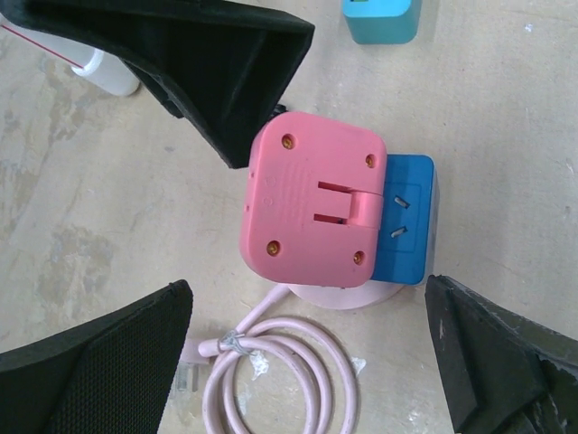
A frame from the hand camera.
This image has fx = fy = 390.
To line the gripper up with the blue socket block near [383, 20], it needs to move 1.6 in to the right.
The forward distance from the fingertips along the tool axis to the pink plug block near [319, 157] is 1.4 in.
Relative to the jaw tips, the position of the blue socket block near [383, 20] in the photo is higher.
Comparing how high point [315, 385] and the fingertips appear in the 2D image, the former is lower.
